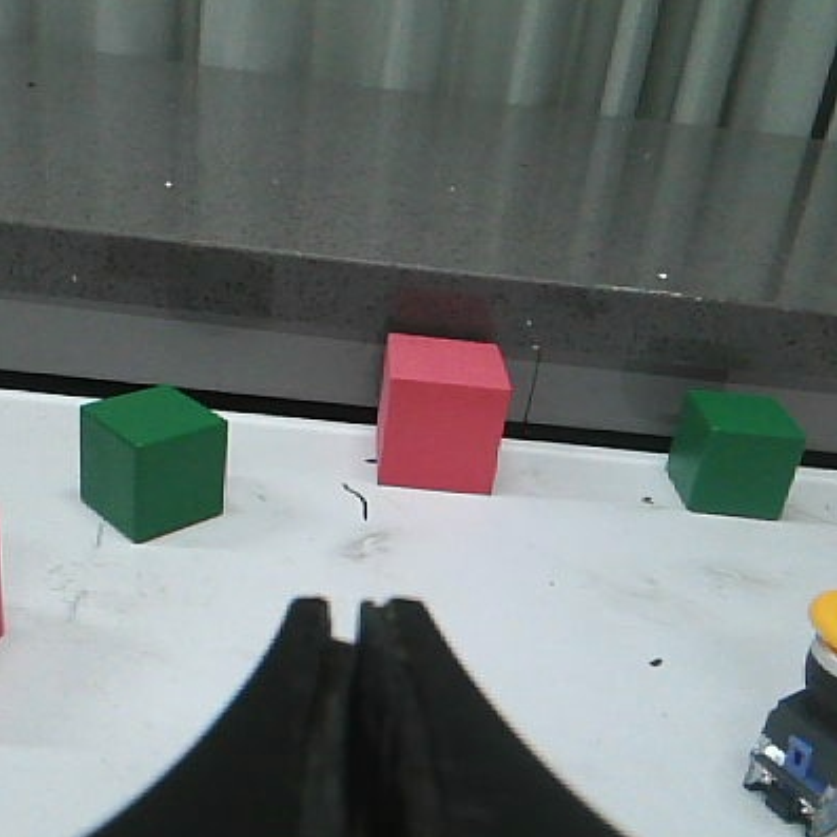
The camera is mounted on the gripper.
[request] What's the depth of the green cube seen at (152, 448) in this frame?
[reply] approx. 44.0 cm
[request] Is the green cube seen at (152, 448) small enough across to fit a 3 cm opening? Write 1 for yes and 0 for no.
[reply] 0
